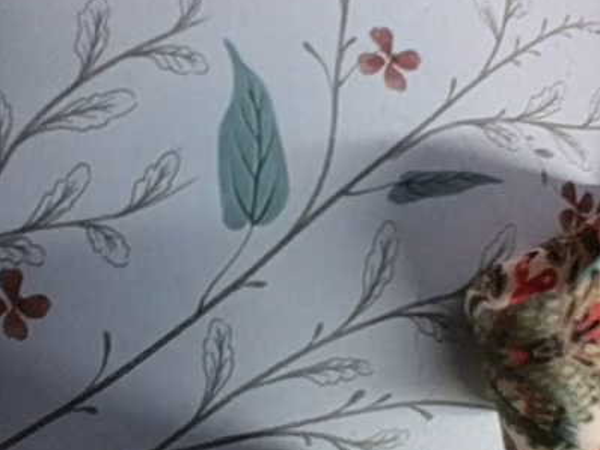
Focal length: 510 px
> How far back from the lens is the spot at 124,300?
about 85 millimetres
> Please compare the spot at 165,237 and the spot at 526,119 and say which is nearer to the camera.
the spot at 165,237
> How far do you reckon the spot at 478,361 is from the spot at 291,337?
about 45 millimetres
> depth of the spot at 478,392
about 107 millimetres
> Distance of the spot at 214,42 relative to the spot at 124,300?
about 50 millimetres
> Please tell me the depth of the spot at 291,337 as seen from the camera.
about 94 millimetres
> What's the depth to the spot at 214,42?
about 92 millimetres
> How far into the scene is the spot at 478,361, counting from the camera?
about 107 millimetres
